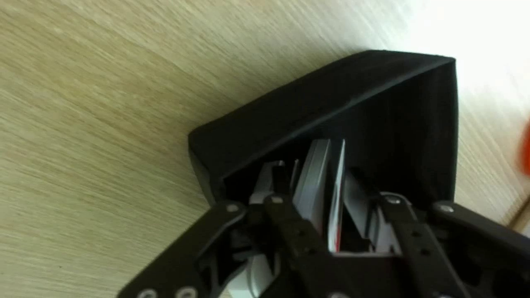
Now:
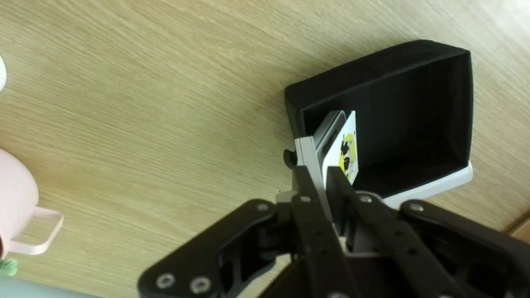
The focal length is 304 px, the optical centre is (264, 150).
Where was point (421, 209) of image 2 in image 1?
on the gripper
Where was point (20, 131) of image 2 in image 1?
out of view
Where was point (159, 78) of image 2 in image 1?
out of view
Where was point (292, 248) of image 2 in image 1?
on the gripper
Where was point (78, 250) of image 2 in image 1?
out of view
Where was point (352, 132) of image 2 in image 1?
hidden
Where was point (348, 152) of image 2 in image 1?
hidden
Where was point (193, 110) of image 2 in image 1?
[37, 196]
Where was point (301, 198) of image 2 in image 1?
on the gripper
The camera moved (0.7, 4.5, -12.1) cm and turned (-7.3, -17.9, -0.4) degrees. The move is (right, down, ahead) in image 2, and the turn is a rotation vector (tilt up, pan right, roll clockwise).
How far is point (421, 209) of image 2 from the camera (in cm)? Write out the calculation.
Match in image 1: it moves with the camera, so can't triangulate
Estimated depth ~ 11.8 cm
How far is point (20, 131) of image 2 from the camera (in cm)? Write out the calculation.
Match in image 1: out of view, so can't triangulate
Estimated depth ~ 31.7 cm
